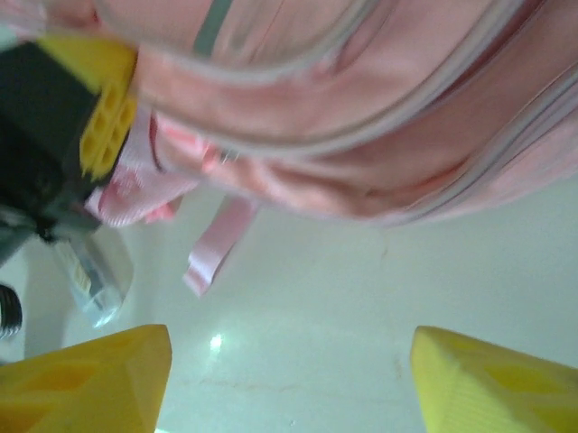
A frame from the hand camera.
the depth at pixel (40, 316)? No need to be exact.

41 cm.

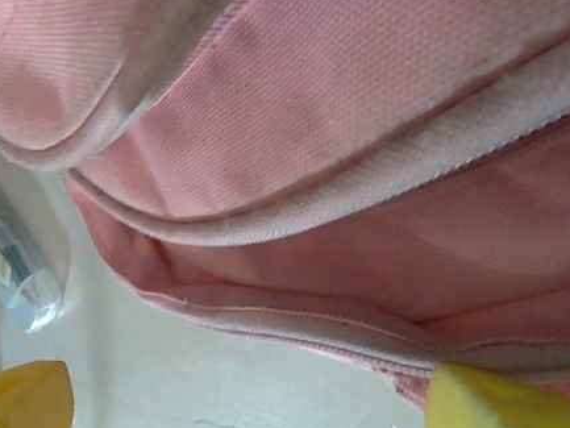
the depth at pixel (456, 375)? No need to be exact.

9 cm.

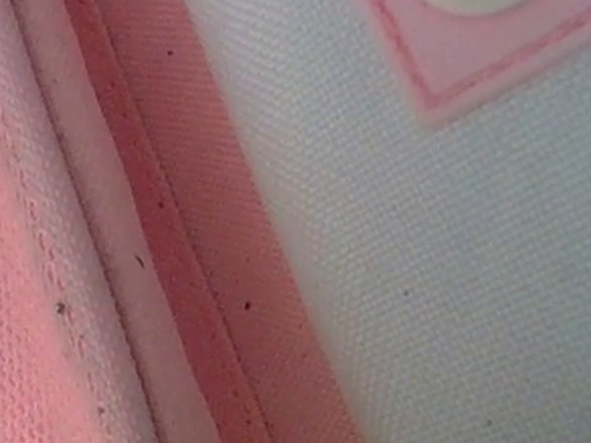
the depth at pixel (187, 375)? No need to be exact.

8 cm.

